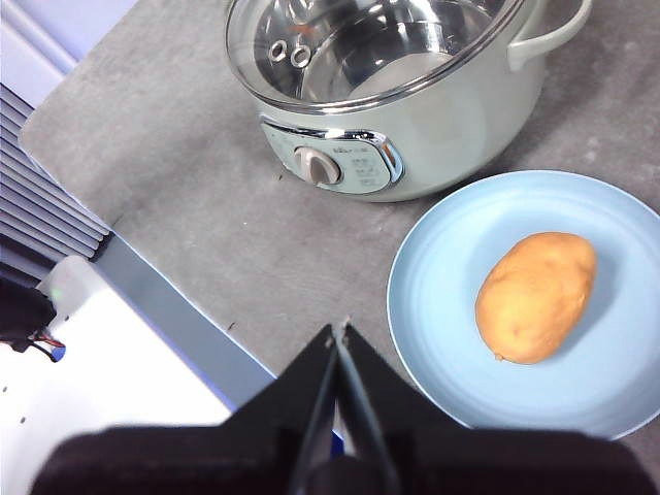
Operator: Depth estimate for the plate, please.
Robot: approx. 302 mm
Operator: distance from camera to the potato?
Robot: approx. 285 mm
Operator: How long is the potato in reality?
Robot: approx. 92 mm
Operator: What's the distance between the potato at (532, 298) and the plate at (596, 389)?
Robot: approx. 79 mm
